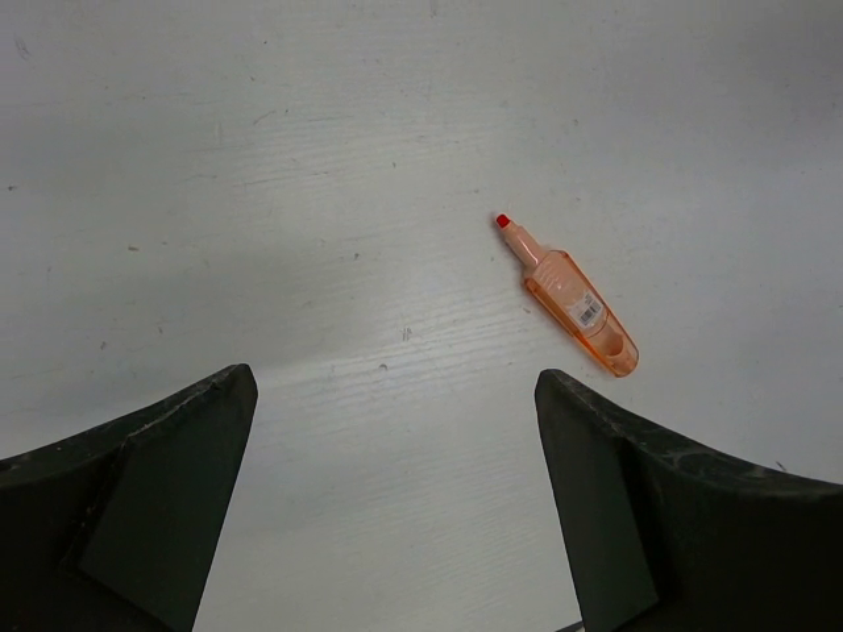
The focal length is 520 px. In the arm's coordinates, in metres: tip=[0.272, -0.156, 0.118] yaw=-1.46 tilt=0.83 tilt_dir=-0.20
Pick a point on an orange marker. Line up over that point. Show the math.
Orange marker: at (555, 279)
Going straight down, the gripper lands at: (333, 334)
Gap right in the picture ≈ 0.109 m
Gap up in the picture ≈ 0.025 m
Picture right, in the arm's axes = (cos(yaw), sin(yaw)) = (cos(-1.46), sin(-1.46)) = (0.111, -0.994)
Picture up, in the arm's axes = (-sin(yaw), cos(yaw)) = (0.994, 0.111)
Move = gap right × picture right + gap up × picture up = 0.109 × (0.111, -0.994) + 0.025 × (0.994, 0.111) = (0.037, -0.106) m
New position = tip + move = (0.272, -0.156) + (0.037, -0.106) = (0.309, -0.262) m
Distance to move = √(0.037² + (-0.106)²) = 0.112 m
Lined up before moving (within 0.02 m)? 0.112 ≥ 0.02, so no
